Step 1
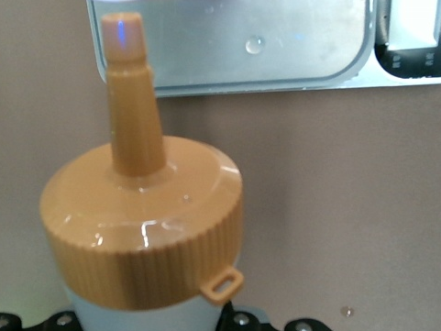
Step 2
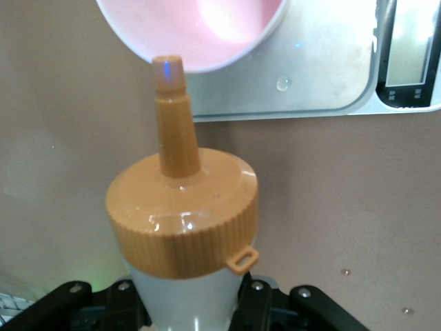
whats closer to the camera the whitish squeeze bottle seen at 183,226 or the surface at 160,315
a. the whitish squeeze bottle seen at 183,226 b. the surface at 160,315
a

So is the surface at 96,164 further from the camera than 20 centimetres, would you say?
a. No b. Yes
b

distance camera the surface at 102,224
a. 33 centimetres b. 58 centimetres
a

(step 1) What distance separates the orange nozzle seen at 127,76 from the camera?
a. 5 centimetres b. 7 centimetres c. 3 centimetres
b

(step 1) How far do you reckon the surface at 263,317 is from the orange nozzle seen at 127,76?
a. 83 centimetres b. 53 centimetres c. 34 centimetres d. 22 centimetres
d

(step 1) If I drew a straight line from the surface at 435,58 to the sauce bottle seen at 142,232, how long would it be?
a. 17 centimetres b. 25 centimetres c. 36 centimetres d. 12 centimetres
a

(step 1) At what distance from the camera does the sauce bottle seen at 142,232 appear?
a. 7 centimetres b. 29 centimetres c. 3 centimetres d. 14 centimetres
a

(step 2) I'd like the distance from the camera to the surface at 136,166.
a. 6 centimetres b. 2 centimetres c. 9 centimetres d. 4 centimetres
c

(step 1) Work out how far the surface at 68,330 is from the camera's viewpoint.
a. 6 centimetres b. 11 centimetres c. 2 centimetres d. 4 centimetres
b

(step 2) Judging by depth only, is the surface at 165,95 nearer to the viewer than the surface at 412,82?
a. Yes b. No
a

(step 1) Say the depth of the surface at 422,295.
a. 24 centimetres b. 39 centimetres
a

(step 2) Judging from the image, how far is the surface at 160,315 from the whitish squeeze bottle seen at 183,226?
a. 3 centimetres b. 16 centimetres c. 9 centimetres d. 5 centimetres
d

